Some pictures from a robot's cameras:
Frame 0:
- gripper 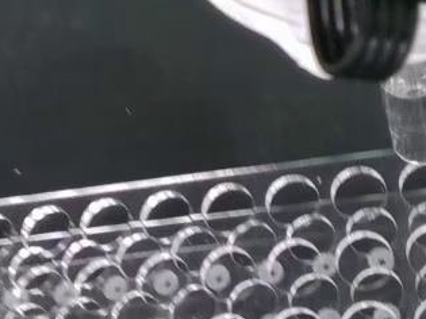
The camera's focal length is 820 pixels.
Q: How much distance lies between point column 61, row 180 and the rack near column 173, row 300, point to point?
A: 9.1 cm
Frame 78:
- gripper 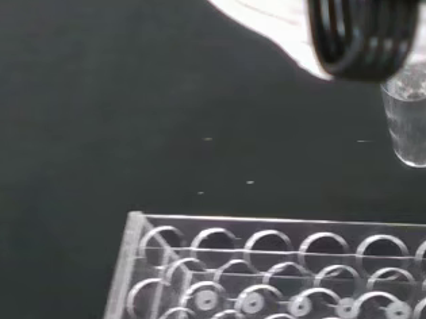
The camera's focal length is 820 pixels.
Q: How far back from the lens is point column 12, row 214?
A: 47.7 cm
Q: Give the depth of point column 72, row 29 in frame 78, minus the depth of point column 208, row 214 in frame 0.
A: 15.5 cm
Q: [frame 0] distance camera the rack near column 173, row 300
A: 36.6 cm
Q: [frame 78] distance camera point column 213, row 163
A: 45.7 cm
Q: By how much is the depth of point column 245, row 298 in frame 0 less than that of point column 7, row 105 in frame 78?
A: 16.1 cm
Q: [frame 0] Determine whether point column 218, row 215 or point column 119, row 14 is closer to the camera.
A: Point column 218, row 215
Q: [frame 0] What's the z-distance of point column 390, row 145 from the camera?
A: 37.4 cm
